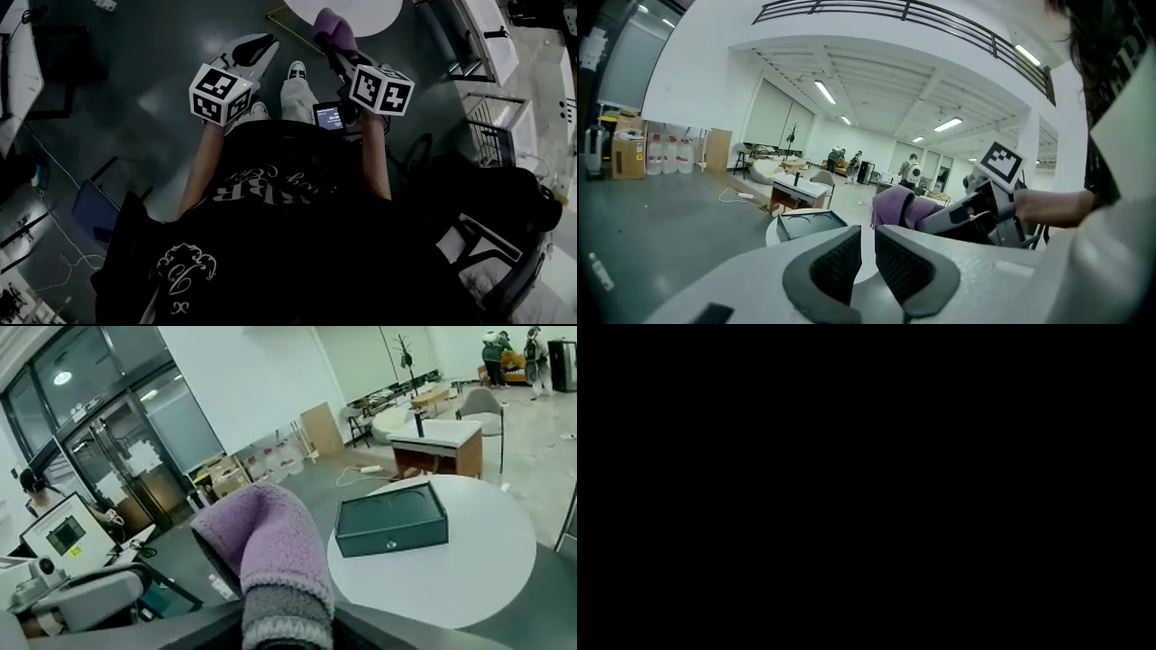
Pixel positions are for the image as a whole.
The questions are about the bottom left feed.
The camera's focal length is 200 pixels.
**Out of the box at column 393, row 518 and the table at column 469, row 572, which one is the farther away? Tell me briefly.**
The box is further away.

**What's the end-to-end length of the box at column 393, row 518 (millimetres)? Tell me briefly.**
My estimate is 231 mm.

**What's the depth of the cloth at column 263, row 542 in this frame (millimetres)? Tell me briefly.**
I'd estimate 90 mm.

